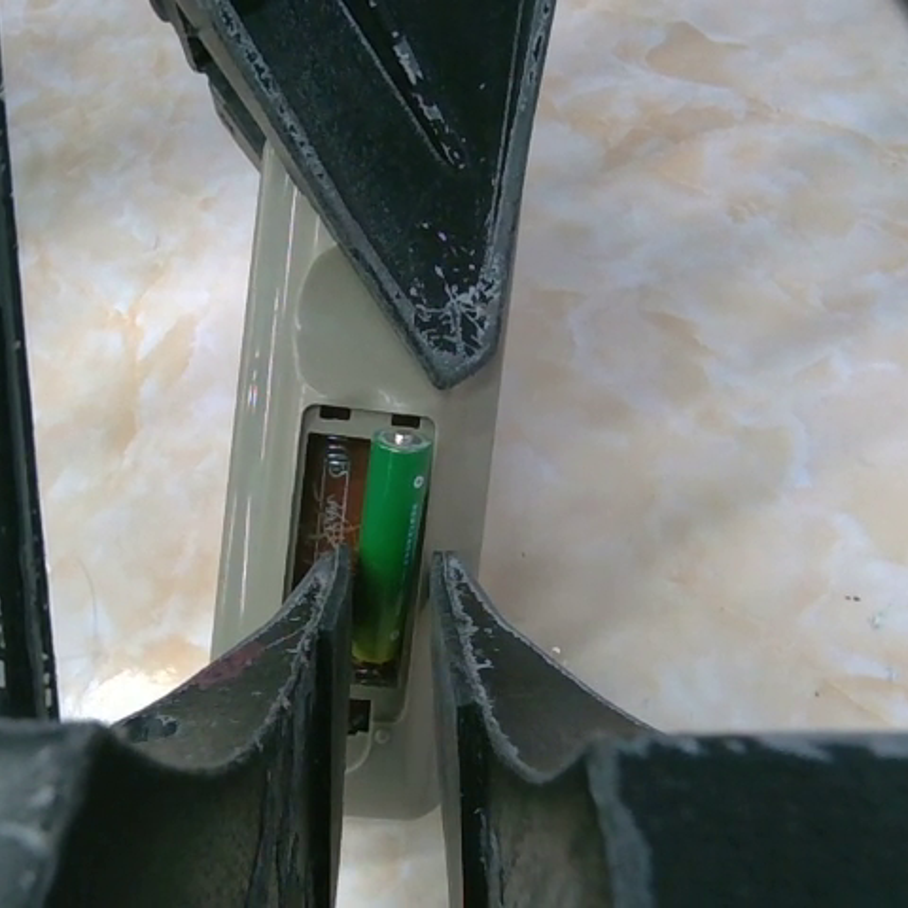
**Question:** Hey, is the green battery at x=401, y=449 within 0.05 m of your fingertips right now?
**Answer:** Yes.

